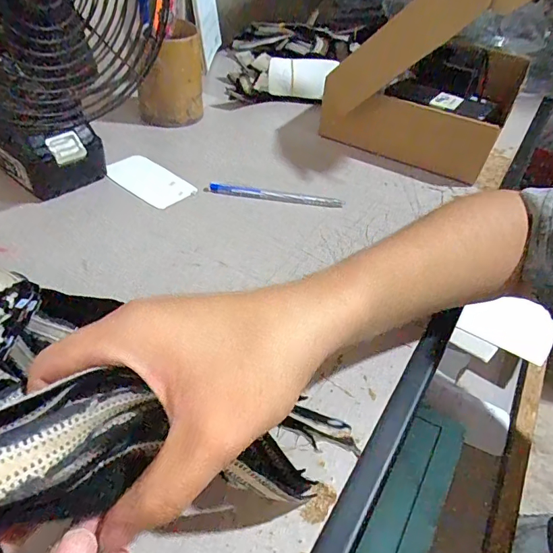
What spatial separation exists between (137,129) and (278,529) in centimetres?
47.9

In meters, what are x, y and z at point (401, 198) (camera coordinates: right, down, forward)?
(0.139, -0.087, 0.477)

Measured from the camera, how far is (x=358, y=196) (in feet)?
1.515

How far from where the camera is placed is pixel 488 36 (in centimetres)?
64.6

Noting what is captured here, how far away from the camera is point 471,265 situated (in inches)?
11.07

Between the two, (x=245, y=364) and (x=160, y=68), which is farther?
(x=160, y=68)

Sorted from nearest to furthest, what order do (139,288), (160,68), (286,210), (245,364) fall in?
(245,364), (139,288), (286,210), (160,68)

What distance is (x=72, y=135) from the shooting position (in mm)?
403

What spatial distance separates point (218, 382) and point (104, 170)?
345mm

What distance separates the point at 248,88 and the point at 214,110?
0.221 feet

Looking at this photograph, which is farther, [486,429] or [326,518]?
[486,429]

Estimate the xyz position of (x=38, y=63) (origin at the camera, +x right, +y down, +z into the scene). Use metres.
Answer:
(-0.175, -0.157, 0.316)

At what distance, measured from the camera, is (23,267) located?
34.8cm

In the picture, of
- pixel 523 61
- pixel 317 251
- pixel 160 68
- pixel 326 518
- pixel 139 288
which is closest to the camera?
pixel 326 518

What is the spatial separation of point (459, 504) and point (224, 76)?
0.659m

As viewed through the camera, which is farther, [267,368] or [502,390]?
[502,390]

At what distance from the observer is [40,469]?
0.145m

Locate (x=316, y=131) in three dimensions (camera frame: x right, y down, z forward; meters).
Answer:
(0.052, -0.187, 0.554)

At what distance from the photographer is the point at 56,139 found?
1.299ft

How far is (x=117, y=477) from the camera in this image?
0.173 m

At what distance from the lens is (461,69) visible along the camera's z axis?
0.649 metres

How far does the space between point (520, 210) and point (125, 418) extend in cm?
29.0

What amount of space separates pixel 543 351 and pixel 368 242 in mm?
206
